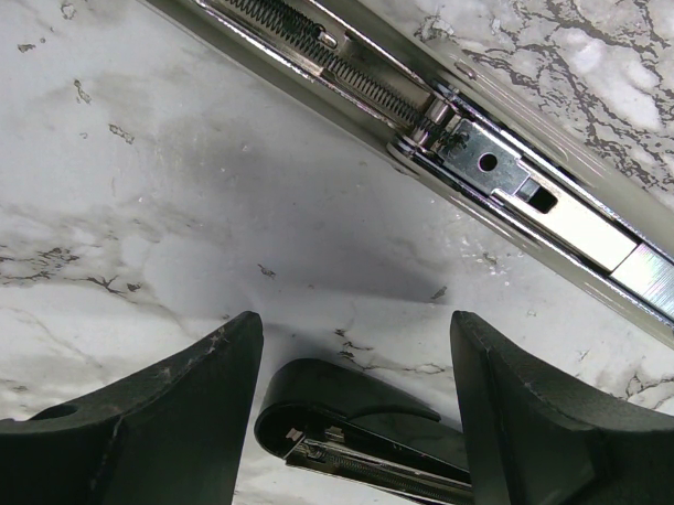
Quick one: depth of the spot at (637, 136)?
Roughly 12.8 cm.
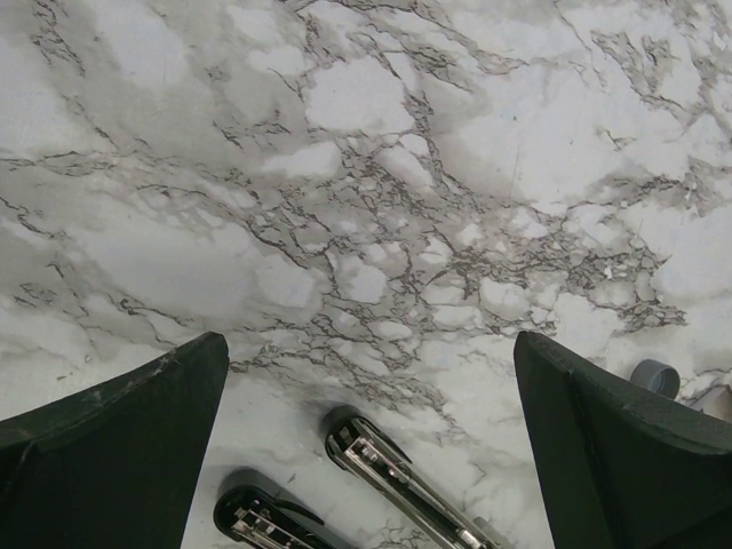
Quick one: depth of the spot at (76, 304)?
Roughly 23.5 cm.
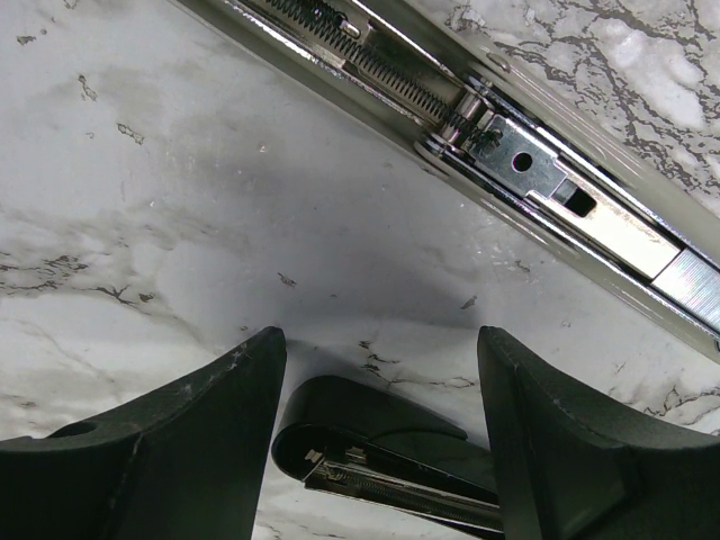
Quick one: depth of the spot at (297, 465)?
Roughly 13.8 cm.
